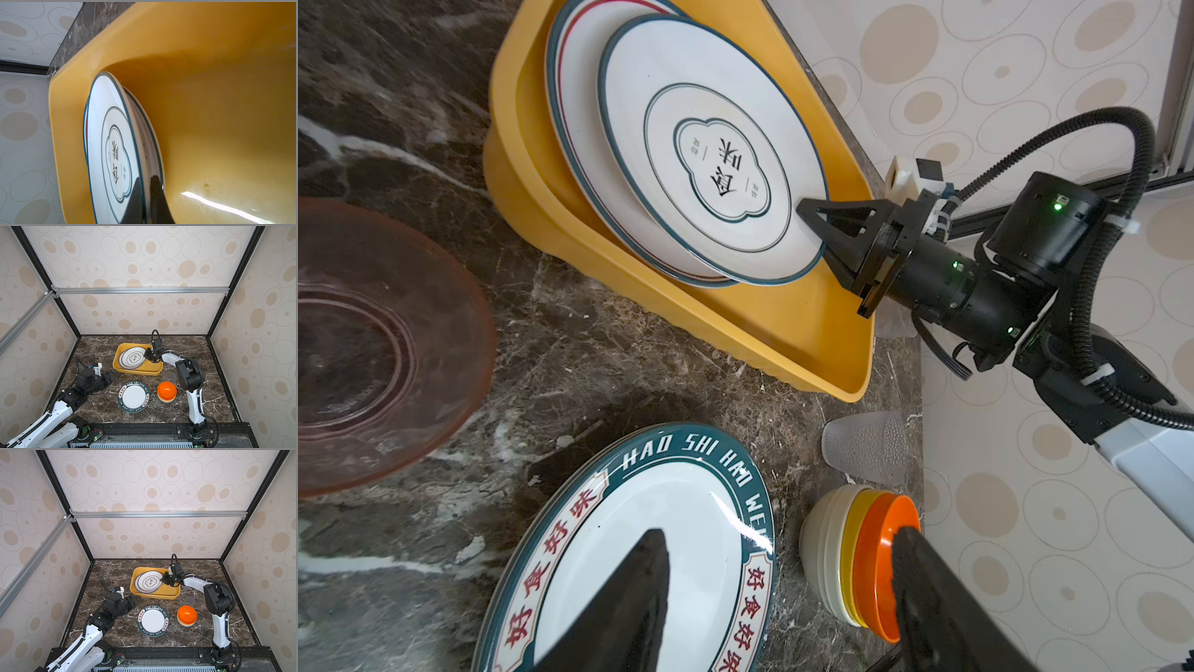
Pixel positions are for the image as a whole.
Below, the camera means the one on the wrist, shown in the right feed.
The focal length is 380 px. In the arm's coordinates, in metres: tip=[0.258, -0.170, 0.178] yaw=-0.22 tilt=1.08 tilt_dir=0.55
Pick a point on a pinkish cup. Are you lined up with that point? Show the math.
Pinkish cup: at (333, 348)
Spot straight below the gripper: (504, 483)
Gap right in the image: about -0.066 m
Gap up in the image: about 0.058 m
Image right, in the arm's axes = (cos(yaw), sin(yaw)) = (cos(-0.22), sin(-0.22)) = (0.976, -0.218)
Image up, in the arm's axes = (-sin(yaw), cos(yaw)) = (0.218, 0.976)
Move = gap right * image right + gap up * image up = -0.066 * (0.976, -0.218) + 0.058 * (0.218, 0.976) = (-0.052, 0.071) m
Target = tip + move = (0.258, -0.170) + (-0.052, 0.071) = (0.206, -0.099) m
Length of the move = sqrt((-0.052)^2 + 0.071^2) = 0.088 m
Lined up (within 0.02 m)? 0.088 >= 0.02, so no
